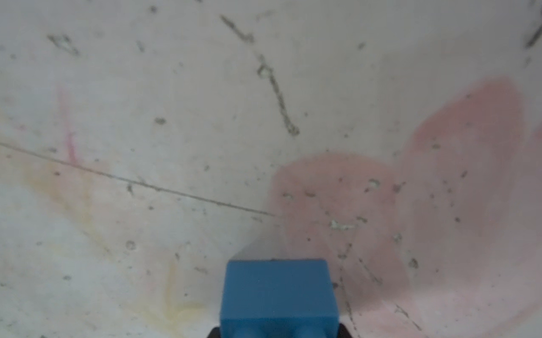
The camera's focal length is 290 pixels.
[request] Say whether the spot at (313, 179) is located less than 1.9 in from the camera that shot this.
[a] No
[b] Yes
[reply] [a] No
[request] I'm checking: the spot at (274, 211) further than 5.1 in from the camera?
[a] Yes
[b] No
[reply] [b] No
[request] Calculate the distance from the spot at (274, 211) to the spot at (153, 63).
[a] 3.0 in
[b] 4.8 in
[c] 1.8 in
[d] 1.1 in
[reply] [c] 1.8 in
[request] How far off is the spot at (518, 143) from whoever took this picture?
[a] 7.3 in
[b] 4.6 in
[c] 11.5 in
[d] 2.9 in
[reply] [d] 2.9 in
[request] Camera distance of the spot at (113, 193)?
[a] 14.3 in
[b] 6.6 in
[c] 3.1 in
[d] 30.9 in
[reply] [c] 3.1 in
